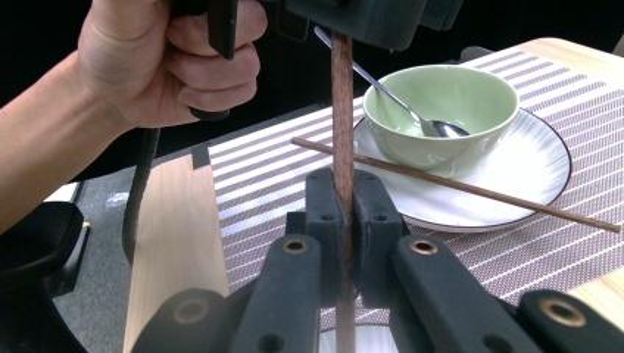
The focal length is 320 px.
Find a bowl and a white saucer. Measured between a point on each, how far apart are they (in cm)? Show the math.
Bowl: at (458, 94), depth: about 29.9 cm
White saucer: at (526, 169), depth: about 27.3 cm
Difference across the image: about 8.5 cm
Depth difference = 29.9 - 27.3 = 2.6 cm
Total distance = sqrt(difference across the image^2 + depth difference^2) = sqrt(8.5^2 + 2.6^2) = 8.9 cm
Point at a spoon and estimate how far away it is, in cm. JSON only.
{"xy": [436, 128], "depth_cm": 29.0}
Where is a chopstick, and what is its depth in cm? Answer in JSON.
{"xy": [302, 143], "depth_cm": 30.7}
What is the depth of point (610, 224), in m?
0.196
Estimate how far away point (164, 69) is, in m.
0.186
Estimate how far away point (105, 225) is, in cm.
130.9
